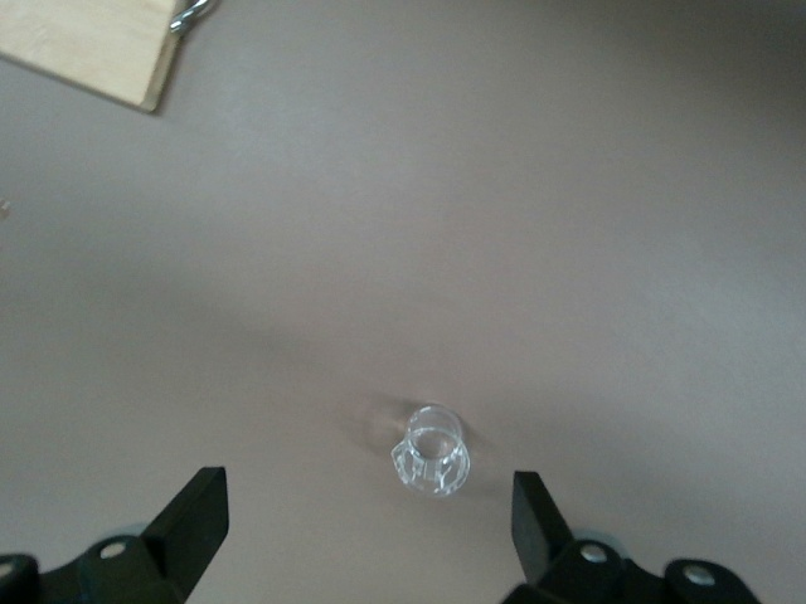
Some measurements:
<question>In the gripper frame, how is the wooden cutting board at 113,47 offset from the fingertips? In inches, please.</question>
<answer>left 8.0; up 8.9; forward 8.8</answer>
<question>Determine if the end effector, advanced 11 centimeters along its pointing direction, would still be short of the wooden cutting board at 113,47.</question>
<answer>Yes.</answer>
